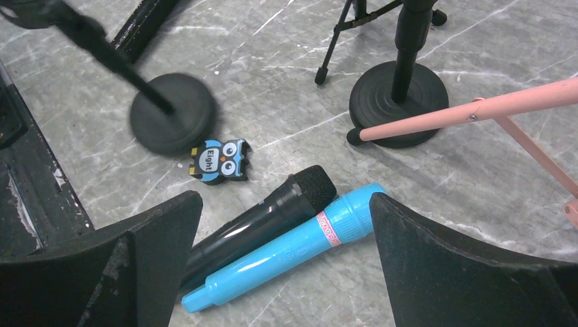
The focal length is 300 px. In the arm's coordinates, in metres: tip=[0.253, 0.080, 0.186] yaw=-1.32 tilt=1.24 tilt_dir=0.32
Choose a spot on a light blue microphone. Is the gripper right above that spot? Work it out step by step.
Light blue microphone: pixel (342, 224)
Going straight down, the gripper lands at: (318, 234)
Error right in the picture ≈ 0.023 m
Error up in the picture ≈ 0.008 m
Picture right, in the arm's axes = (cos(yaw), sin(yaw)) = (cos(-1.32), sin(-1.32)) = (0.248, -0.969)
Picture up, in the arm's axes = (-sin(yaw), cos(yaw)) = (0.969, 0.248)
Move = error right · picture right + error up · picture up = 0.023 · (0.248, -0.969) + 0.008 · (0.969, 0.248) = (0.013, -0.020) m
New position = tip + move = (0.253, 0.080) + (0.013, -0.020) = (0.266, 0.060) m
Length of the move = √(0.013² + (-0.020)²) = 0.024 m
Lined up (within 0.02 m)? 0.024 ≥ 0.02, so no
